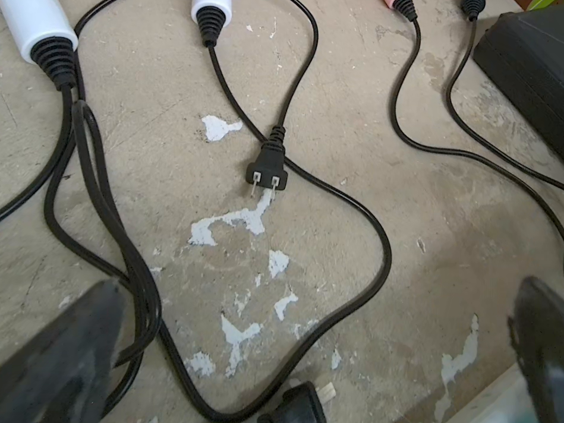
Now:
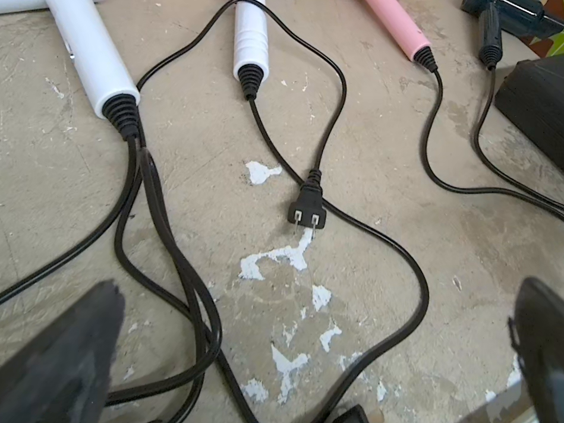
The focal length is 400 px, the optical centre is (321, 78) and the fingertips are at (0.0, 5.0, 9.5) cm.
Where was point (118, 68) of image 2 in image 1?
[50, 5]
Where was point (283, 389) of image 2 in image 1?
[232, 361]
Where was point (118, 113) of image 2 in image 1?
[50, 58]
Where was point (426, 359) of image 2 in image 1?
[384, 324]
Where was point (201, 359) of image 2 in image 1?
[141, 334]
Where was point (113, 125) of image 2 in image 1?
[44, 72]
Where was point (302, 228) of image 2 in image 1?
[261, 189]
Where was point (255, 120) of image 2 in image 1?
[215, 69]
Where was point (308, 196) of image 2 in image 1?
[269, 156]
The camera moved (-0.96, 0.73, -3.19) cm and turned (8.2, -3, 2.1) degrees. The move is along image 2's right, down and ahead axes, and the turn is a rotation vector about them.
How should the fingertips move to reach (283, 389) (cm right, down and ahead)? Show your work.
In image 1: (232, 361)
Lens distortion: small
Without the rotation = (232, 361) rotated by (-8.2, 3, -2.1) degrees = (257, 457)
Disparity in y = 457 - 389 = 68 px
Pixels from centre = 457 - 78 = 379 px
Depth = (focal length * move down - pixels from centre * move ahead) / disparity = (400 * 0.73 - 379 * (-3.19)) / 68 = (292 - (-1209.01)) / 68 = 1501.01 / 68 = 22.1 cm
Right of the camera ≈ -2.1 cm
Down from the camera ≈ 16.1 cm
Offset = (right, down, depth) - fingertips = (-2.1, 16.1, 22.1) - (0.0, 5.0, 9.5) = (-2.1, 11.1, 12.6) cm
If I closed now, would that point be between the fingertips? no
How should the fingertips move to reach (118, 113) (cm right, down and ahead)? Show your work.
In image 1: (50, 58)
Lens distortion: small
Without the rotation = (50, 58) rotated by (-8.2, 3, -2.1) degrees = (79, 124)
Disparity in x = 79 - 118 = -39 px
Pixels from centre = 79 - 321 = -242 px
Depth = (focal length * move right - pixels from centre * move ahead) / disparity = (400 * (-0.96) - (-242) * (-3.19)) / (-39) = (-384 - 771.98) / (-39) = -1155.98 / (-39) = 29.6 cm
Right of the camera ≈ -15.0 cm
Down from the camera ≈ 2.4 cm
Offset = (right, down, depth) - fingertips = (-15.0, 2.4, 29.6) - (0.0, 5.0, 9.5) = (-15.0, -2.6, 20.1) cm
If I closed now, would that point be between the fingertips? no
